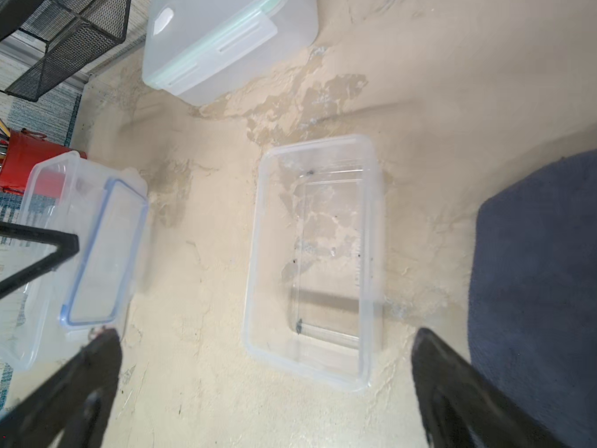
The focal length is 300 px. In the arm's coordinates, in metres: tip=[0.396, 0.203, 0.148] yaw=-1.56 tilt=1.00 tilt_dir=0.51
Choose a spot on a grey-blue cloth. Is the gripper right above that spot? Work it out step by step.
Grey-blue cloth: pixel (581, 303)
Spot straight below the gripper: (389, 328)
Error right in the image ≈ 0.091 m
Error up in the image ≈ 0.015 m
Image right, in the arm's axes = (cos(yaw), sin(yaw)) = (cos(-1.56), sin(-1.56)) = (0.011, -1.000)
Image up, in the arm's axes = (-sin(yaw), cos(yaw)) = (1.000, 0.011)
Move = error right × image right + error up × image up = 0.091 × (0.011, -1.000) + 0.015 × (1.000, 0.011) = (0.016, -0.091) m
New position = tip + move = (0.396, 0.203) + (0.016, -0.091) = (0.412, 0.112) m
Distance to move = √(0.016² + (-0.091)²) = 0.092 m
Lined up (within 0.02 m)? 0.092 ≥ 0.02, so no
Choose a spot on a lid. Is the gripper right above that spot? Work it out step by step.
Lid: pixel (213, 3)
Spot straight below the gripper: (389, 328)
Error right in the image ≈ -0.099 m
Error up in the image ≈ 0.255 m
Image right, in the arm's axes = (cos(yaw), sin(yaw)) = (cos(-1.56), sin(-1.56)) = (0.011, -1.000)
Image up, in the arm's axes = (-sin(yaw), cos(yaw)) = (1.000, 0.011)
Move = error right × image right + error up × image up = -0.099 × (0.011, -1.000) + 0.255 × (1.000, 0.011) = (0.254, 0.102) m
New position = tip + move = (0.396, 0.203) + (0.254, 0.102) = (0.650, 0.305) m
Distance to move = √(0.254² + 0.102²) = 0.274 m
Lined up (within 0.02 m)? 0.274 ≥ 0.02, so no
